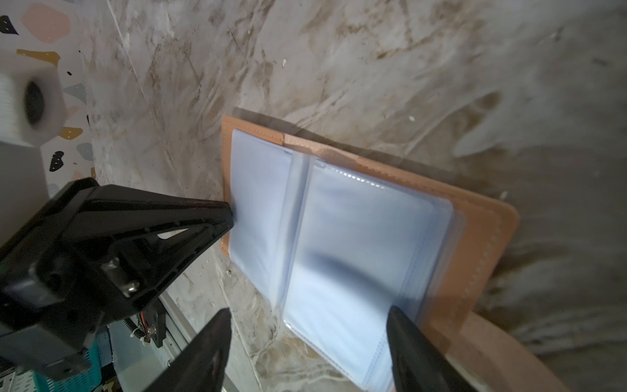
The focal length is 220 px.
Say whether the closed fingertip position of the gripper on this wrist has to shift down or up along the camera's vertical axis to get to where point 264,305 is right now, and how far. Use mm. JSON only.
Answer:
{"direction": "down", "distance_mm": 27}

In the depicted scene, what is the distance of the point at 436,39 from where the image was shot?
0.079 meters

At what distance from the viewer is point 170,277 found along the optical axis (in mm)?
148

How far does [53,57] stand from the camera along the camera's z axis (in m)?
0.413

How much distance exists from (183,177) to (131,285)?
107mm

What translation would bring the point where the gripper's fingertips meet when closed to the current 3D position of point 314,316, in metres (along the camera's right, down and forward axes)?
(0.003, 0.014, 0.030)

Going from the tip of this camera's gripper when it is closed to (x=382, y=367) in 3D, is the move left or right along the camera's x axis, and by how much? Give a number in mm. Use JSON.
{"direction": "right", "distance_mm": 34}

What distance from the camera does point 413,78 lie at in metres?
0.085

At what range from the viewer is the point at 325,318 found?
12.0 centimetres

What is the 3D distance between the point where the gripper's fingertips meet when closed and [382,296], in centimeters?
3.3

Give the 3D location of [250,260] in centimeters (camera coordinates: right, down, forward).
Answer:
(-4.2, 4.4, 15.8)

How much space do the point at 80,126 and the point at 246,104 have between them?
558mm

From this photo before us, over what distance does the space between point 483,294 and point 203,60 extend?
0.701ft

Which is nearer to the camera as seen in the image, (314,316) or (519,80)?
(519,80)

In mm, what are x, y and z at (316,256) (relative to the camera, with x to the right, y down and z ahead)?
(4, 31, 117)

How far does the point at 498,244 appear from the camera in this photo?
7.3 cm

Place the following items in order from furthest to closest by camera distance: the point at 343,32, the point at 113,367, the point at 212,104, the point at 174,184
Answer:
the point at 113,367 → the point at 174,184 → the point at 212,104 → the point at 343,32

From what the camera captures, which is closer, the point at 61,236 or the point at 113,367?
the point at 61,236

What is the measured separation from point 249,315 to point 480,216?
17.1cm

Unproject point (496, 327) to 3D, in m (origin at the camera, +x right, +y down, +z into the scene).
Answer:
(0.067, 0.044, 0.079)

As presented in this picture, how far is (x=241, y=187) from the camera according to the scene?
0.495 feet

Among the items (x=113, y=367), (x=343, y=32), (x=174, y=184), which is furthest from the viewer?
(x=113, y=367)

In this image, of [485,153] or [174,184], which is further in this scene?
[174,184]

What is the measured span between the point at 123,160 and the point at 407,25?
396mm

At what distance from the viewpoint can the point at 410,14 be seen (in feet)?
0.271

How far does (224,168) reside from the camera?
0.162 meters

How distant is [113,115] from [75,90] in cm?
23.9
